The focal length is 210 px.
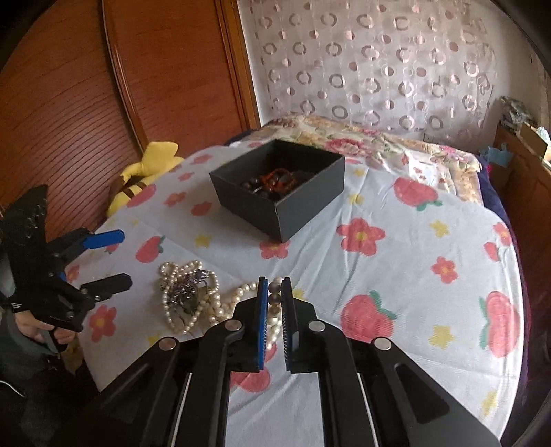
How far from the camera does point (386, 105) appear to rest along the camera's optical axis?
1.448 m

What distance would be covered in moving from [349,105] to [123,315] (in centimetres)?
212.0

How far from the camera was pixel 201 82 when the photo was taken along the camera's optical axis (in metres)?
0.868

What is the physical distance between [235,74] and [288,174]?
1176 millimetres

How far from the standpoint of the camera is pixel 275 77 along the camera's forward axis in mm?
1747

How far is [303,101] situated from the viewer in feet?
5.987

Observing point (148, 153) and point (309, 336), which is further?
point (148, 153)

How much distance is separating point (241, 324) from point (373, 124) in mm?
2109

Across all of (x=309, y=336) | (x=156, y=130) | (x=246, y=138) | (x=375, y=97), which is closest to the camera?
(x=309, y=336)

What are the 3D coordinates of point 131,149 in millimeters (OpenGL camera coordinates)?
(-622, 359, -719)

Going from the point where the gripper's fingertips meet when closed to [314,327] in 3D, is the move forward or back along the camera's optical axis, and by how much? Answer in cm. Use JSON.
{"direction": "back", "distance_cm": 5.5}

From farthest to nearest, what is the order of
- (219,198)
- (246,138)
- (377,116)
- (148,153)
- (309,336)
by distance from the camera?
(377,116), (246,138), (148,153), (219,198), (309,336)

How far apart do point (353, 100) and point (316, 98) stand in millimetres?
368

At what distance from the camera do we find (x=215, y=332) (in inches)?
2.85

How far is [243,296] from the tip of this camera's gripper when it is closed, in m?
0.076

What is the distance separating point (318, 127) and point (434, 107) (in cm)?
119.5

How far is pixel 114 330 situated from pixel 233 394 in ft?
0.528

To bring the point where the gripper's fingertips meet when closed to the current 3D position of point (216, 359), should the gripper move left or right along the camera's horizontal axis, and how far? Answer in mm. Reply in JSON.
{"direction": "left", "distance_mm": 20}

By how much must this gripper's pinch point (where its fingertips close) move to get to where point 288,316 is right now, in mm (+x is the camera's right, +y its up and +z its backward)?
(5, 1, 46)

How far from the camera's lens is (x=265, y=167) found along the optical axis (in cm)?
32.5

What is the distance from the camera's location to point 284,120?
1242 mm

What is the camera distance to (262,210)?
0.217 m

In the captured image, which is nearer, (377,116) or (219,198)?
(219,198)

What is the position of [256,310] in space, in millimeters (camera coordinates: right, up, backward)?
(-8, -35, -91)

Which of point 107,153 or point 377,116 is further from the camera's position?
point 377,116

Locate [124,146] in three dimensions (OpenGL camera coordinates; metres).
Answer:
(-0.638, 0.364, -0.685)

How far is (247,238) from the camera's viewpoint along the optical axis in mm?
249
